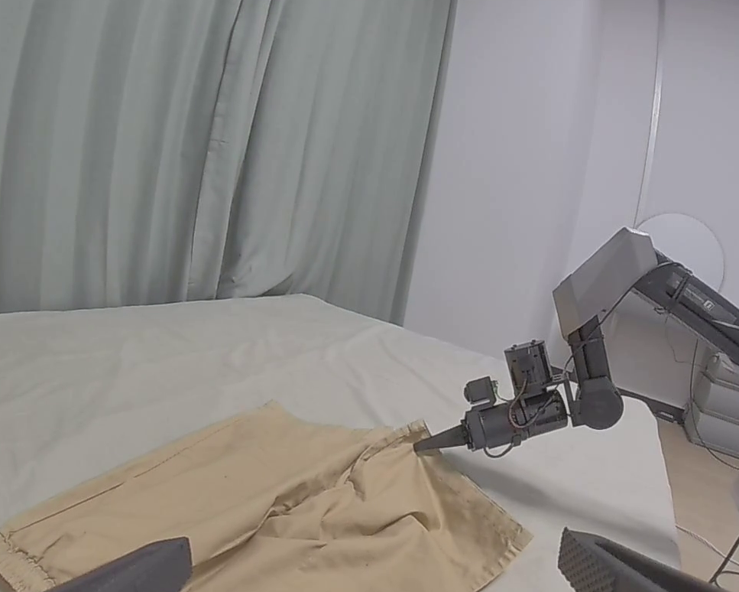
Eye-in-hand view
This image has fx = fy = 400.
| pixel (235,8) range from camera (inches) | 46.6 |
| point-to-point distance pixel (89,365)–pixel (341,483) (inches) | 22.2 |
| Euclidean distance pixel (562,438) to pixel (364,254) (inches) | 62.0 |
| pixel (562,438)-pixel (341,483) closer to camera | pixel (341,483) |
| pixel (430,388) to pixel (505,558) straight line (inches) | 20.2 |
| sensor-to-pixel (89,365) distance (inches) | 25.9 |
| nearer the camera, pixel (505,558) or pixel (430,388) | pixel (505,558) |
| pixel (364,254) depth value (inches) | 84.4 |
